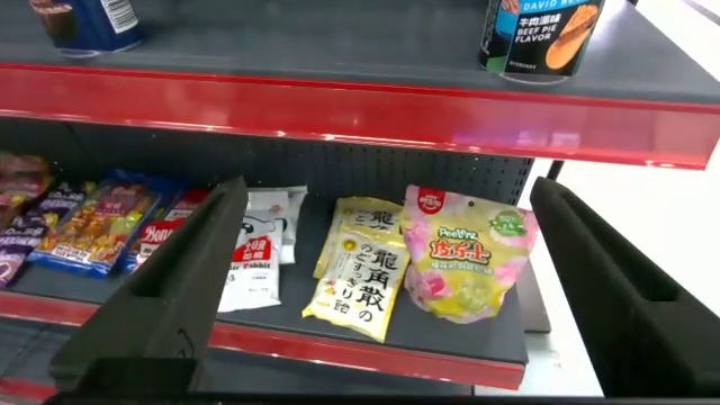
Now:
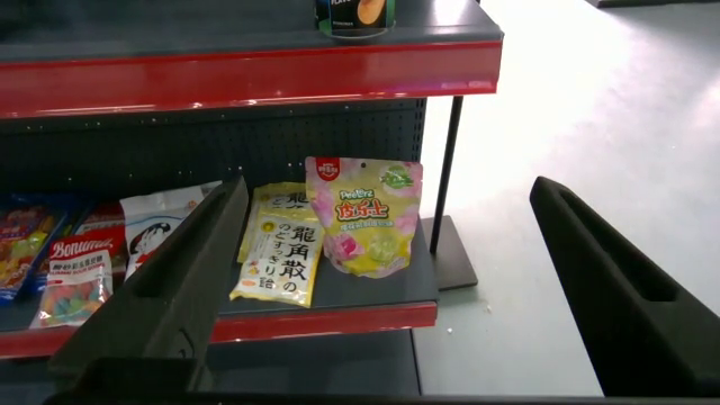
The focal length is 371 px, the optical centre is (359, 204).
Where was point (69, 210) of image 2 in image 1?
[163, 194]
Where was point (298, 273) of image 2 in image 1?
[376, 303]
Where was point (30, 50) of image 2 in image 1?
[174, 59]
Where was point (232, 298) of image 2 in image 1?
[304, 316]
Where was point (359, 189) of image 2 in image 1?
[461, 229]
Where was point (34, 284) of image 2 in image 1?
[124, 261]
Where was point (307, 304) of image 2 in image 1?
[381, 338]
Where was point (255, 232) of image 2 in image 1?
[336, 248]
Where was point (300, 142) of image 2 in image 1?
[395, 160]
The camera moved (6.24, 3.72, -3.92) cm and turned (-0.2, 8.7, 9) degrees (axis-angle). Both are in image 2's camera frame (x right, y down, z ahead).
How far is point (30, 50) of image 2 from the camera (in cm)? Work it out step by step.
In image 1: (174, 59)
Lens distortion: small
Without the rotation = (174, 59) rotated by (0.2, -8.7, -9) degrees = (73, 81)
Shift in x = 73 − 30 = 43 px
Pixels from centre = 73 − 359 = -286 px
Depth = (focal length × move right − pixels from centre × move ahead) ÷ shift = (371 × 6.24 − (-286) × (-3.92)) ÷ 43 = (2315.04 − 1121.12) ÷ 43 = 1193.92 ÷ 43 = 27.8 cm
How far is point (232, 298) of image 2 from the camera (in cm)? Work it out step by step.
In image 1: (304, 316)
Lens distortion: small
Without the rotation = (304, 316) rotated by (0.2, -8.7, -9) degrees = (264, 330)
Shift in x = 264 − 232 = 32 px
Pixels from centre = 264 − 359 = -95 px
Depth = (focal length × move right − pixels from centre × move ahead) ÷ shift = (371 × 6.24 − (-95) × (-3.92)) ÷ 32 = (2315.04 − 372.4) ÷ 32 = 1942.64 ÷ 32 = 60.7 cm
